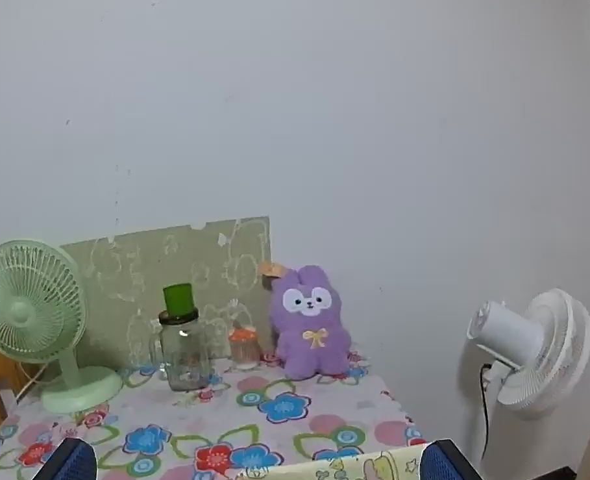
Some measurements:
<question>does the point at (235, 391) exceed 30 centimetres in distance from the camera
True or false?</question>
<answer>True.</answer>
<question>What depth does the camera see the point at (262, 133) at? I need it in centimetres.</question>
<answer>The picture puts the point at (262, 133) at a depth of 77.8 centimetres.</answer>
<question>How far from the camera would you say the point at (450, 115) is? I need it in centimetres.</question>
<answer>From the viewpoint of this photo, the point at (450, 115) is 83.2 centimetres away.</answer>
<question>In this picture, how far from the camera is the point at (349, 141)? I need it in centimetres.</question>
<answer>The point at (349, 141) sits 80.6 centimetres from the camera.</answer>
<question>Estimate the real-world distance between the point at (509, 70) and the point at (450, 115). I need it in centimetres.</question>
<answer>The direct distance between the point at (509, 70) and the point at (450, 115) works out to 24.7 centimetres.</answer>
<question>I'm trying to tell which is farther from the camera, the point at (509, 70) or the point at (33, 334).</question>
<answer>Seen from the camera, of the point at (509, 70) and the point at (33, 334) the further one is the point at (509, 70).</answer>
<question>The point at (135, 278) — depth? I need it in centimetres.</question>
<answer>Along the camera's viewing axis, the point at (135, 278) is 76.6 centimetres out.</answer>
